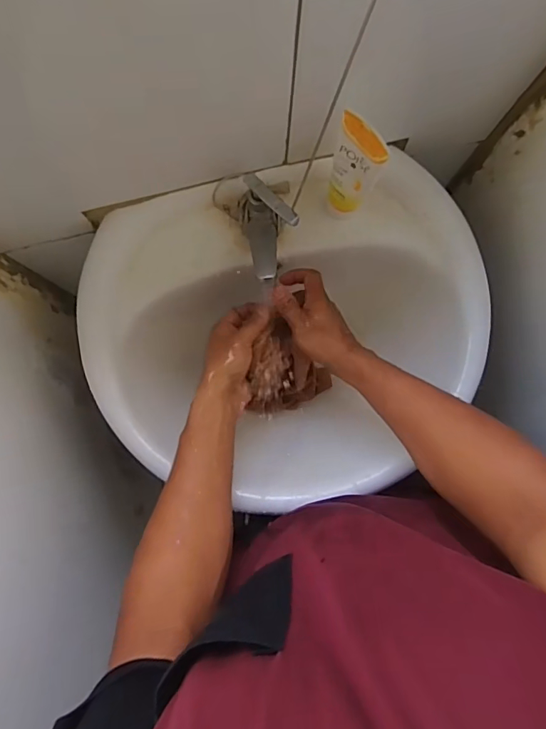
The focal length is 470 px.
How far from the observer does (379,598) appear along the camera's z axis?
295mm

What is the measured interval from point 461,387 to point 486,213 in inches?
10.66

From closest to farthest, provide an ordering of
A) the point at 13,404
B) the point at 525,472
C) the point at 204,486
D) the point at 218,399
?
the point at 525,472 → the point at 204,486 → the point at 218,399 → the point at 13,404

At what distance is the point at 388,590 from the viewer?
29.8 centimetres

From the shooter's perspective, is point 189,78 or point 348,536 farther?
point 189,78

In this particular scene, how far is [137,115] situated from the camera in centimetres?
50.6

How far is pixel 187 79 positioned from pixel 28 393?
0.410 metres

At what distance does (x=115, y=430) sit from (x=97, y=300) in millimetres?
150

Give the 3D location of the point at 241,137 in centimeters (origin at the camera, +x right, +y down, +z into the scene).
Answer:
(-3.5, -25.8, 53.6)

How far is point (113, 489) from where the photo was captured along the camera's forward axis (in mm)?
737

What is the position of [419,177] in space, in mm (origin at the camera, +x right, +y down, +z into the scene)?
(172, -219, 555)

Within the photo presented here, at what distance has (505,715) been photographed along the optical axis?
0.194m

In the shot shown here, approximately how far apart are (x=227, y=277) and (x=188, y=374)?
125 mm

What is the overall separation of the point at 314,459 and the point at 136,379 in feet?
0.774

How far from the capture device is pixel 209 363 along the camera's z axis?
0.529 m

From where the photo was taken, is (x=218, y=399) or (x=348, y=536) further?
(x=218, y=399)

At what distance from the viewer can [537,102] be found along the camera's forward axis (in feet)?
1.651

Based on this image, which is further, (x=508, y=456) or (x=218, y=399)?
(x=218, y=399)

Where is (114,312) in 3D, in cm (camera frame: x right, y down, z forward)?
(-18.2, -5.9, 54.2)

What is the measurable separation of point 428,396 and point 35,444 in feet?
1.514

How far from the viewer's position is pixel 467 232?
55.6cm

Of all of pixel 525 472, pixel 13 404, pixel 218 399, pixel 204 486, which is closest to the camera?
pixel 525 472

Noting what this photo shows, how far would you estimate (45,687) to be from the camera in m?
0.442
